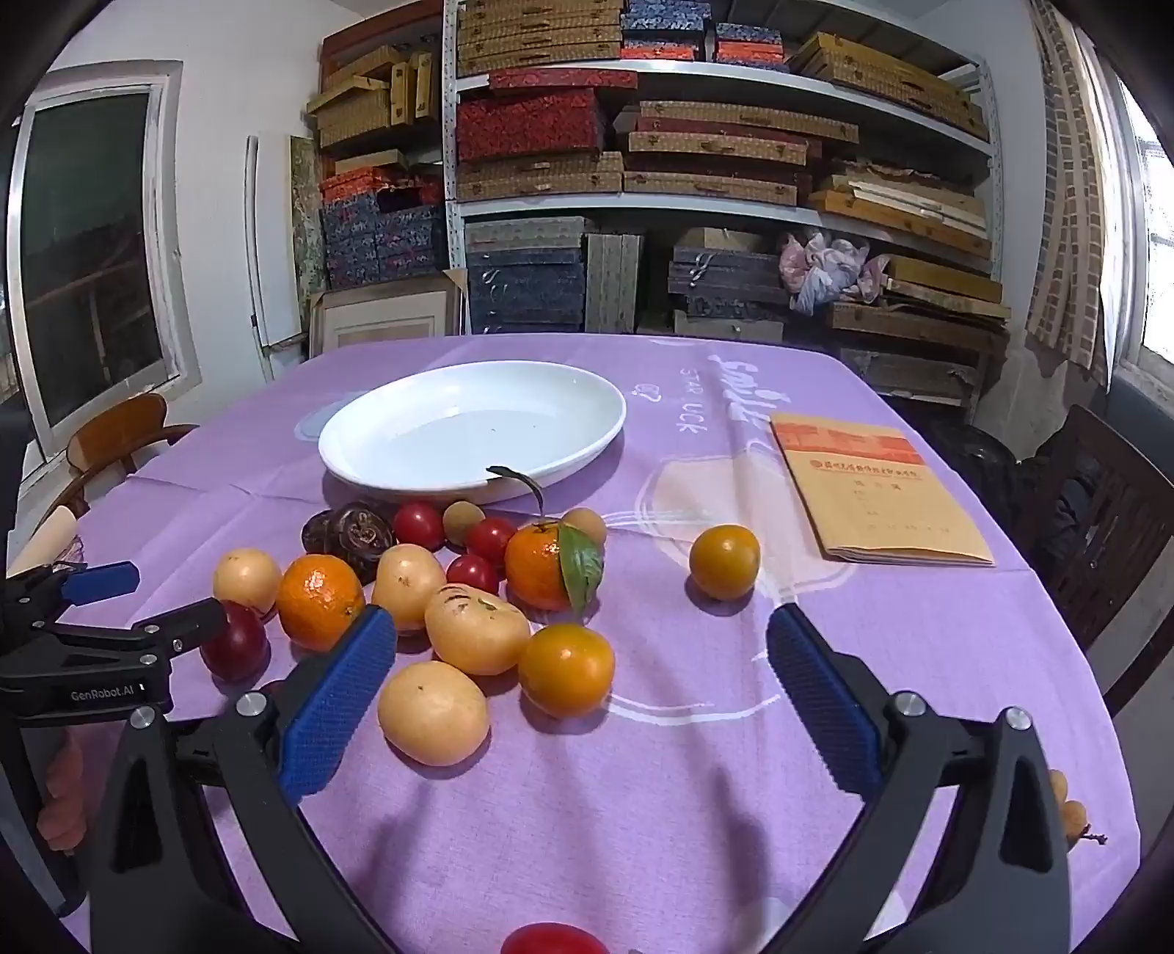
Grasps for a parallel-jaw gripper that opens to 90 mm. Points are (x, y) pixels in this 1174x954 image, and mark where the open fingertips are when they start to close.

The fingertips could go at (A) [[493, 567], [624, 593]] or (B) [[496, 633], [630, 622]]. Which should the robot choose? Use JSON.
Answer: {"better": "A", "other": "slips"}

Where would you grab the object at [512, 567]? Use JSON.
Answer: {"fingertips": [[495, 593], [616, 580]]}

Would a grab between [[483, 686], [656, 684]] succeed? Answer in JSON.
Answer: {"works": true}

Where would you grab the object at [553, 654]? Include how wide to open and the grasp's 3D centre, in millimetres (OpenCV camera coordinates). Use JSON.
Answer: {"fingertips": [[498, 691], [640, 682]], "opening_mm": 59, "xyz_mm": [-4, 84, 172]}

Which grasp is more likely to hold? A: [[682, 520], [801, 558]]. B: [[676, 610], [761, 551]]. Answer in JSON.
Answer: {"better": "B", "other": "misses"}

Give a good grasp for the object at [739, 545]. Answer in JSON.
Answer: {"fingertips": [[653, 559], [787, 606]]}

